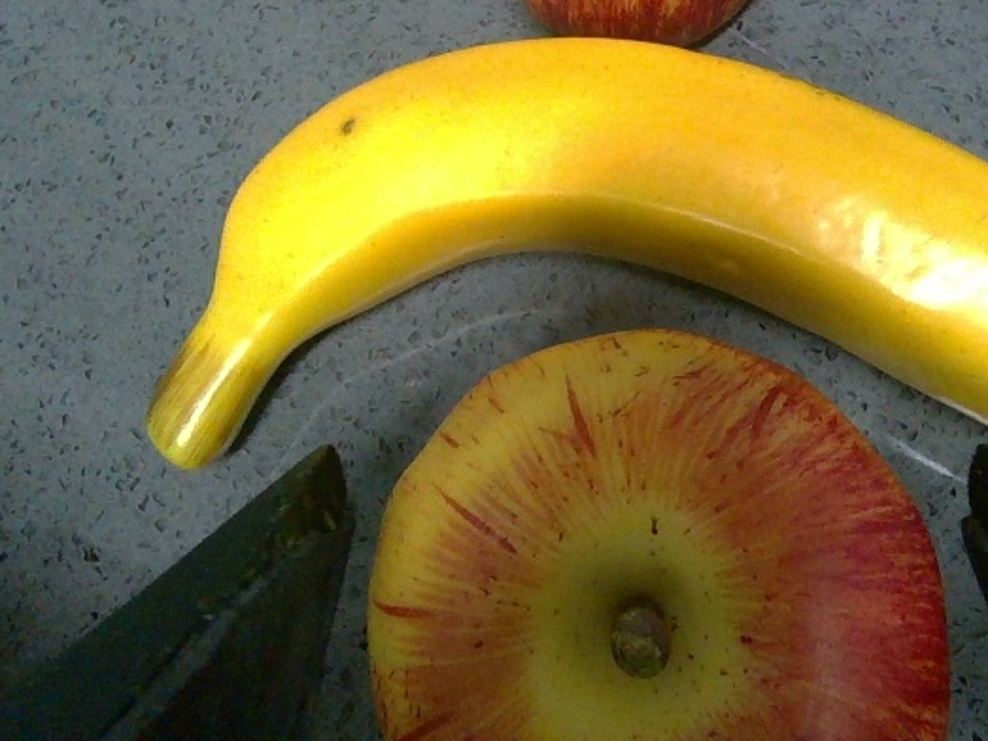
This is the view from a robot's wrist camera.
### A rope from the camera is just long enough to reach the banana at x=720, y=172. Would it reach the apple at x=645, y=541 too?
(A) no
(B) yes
(B)

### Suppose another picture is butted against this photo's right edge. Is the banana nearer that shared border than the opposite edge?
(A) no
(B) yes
(B)

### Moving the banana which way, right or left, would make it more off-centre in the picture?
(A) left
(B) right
(B)

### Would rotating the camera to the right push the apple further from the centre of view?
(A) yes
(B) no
(B)

